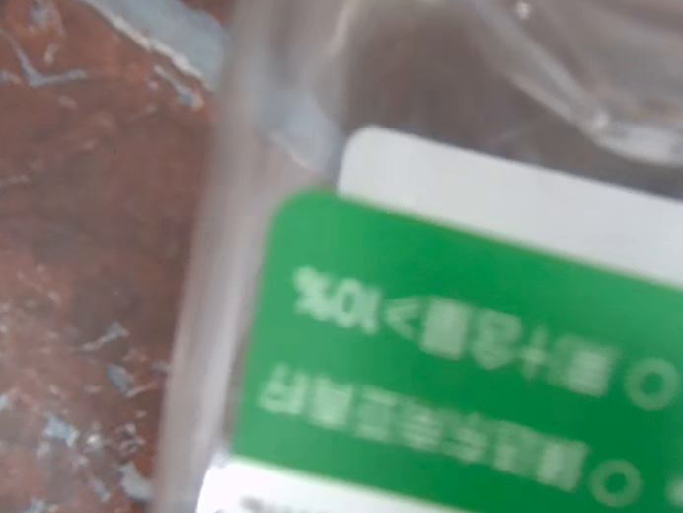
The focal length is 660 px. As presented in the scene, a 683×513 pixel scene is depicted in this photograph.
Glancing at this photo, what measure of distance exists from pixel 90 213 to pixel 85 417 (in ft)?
0.081

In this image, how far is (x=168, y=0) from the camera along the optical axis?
8.1 centimetres

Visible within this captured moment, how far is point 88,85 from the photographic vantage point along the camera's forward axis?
0.272 ft

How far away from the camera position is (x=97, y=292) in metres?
0.086

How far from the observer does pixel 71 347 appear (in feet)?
0.287

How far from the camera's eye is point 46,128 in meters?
0.084

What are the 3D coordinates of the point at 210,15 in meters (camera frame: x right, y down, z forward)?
(-0.014, -0.025, 0.080)

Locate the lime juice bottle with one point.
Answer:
[591, 461]

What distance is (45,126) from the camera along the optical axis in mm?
84

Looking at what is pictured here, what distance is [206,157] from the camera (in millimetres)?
83

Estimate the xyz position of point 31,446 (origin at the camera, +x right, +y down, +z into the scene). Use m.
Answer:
(-0.040, 0.024, 0.090)

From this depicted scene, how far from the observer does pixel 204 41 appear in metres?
0.081
